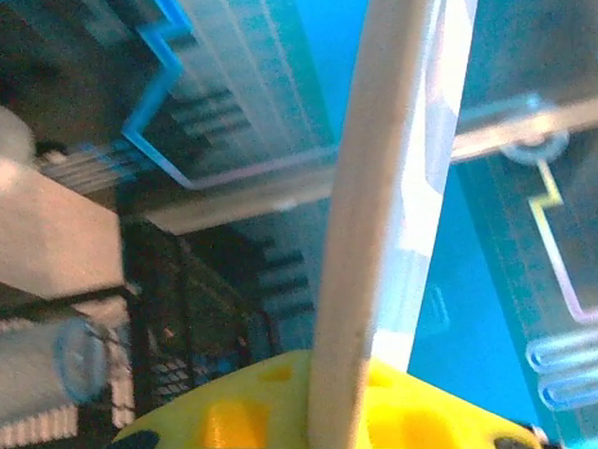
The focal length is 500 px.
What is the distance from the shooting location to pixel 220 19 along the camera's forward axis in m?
0.492

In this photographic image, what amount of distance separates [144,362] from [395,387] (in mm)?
299

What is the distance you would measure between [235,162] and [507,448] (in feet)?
2.499

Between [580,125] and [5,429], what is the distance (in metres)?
0.915

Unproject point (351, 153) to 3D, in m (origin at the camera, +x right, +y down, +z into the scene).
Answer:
(0.006, -0.009, 0.060)

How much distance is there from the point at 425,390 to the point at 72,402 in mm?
386

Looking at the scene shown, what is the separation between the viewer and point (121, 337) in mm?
416

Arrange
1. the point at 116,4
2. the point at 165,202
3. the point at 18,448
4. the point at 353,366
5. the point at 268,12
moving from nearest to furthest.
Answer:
the point at 353,366 → the point at 18,448 → the point at 116,4 → the point at 268,12 → the point at 165,202

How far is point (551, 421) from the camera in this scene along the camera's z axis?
740 millimetres

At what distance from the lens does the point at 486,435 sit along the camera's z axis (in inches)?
2.47

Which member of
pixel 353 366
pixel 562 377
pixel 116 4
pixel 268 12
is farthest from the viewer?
pixel 562 377

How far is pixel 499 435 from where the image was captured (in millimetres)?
63

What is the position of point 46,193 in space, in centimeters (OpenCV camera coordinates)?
(-34.8, -4.3, 70.0)

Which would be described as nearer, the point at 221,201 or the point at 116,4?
the point at 116,4

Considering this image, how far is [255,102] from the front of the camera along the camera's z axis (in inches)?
25.42

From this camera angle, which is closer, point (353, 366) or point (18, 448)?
point (353, 366)

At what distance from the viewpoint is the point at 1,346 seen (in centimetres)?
39.7

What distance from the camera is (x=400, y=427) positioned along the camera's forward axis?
72 mm

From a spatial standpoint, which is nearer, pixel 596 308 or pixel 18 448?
pixel 18 448

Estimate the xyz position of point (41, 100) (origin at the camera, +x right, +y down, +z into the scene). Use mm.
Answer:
(-282, -136, 550)

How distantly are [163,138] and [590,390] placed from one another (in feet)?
2.365

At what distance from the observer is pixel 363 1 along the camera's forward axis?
0.504 metres

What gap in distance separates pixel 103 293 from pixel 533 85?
0.682m
